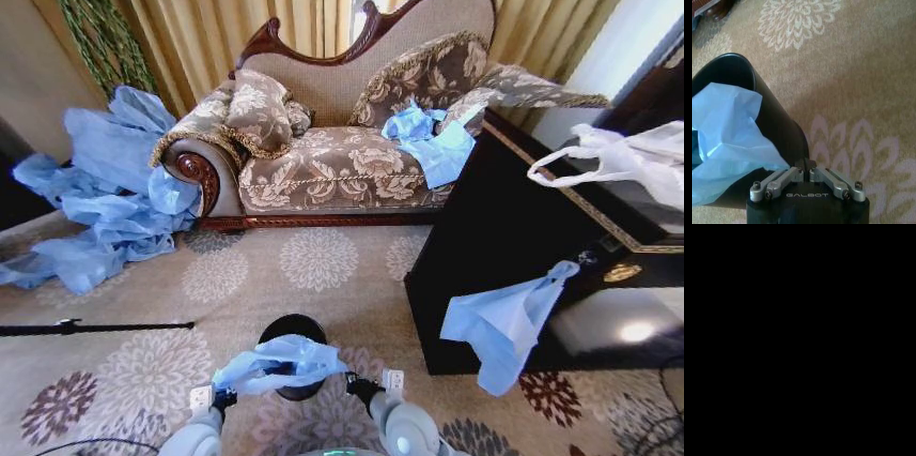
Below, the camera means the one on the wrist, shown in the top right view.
Prompt: Distance of the spot at (879, 194) from the lens (centimetres)? Answer in JSON.
Response: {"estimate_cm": 36}

Prompt: Tell me the distance from the viewpoint to the spot at (914, 109). Use centimetres. Answer in JSON.
Response: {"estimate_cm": 40}

Prompt: Could you figure out which of the spot at (898, 25) and the spot at (874, 124) is farther away? Answer in JSON.
Response: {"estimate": "spot at (898, 25)"}

Prompt: Which lies at a shorter distance from the camera: the spot at (909, 201) or the spot at (784, 60)? Answer in JSON.
Response: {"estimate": "spot at (909, 201)"}

Prompt: For the log: distance between the spot at (914, 109) and the spot at (835, 62) (centimetres)? Answer in JSON.
Response: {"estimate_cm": 25}

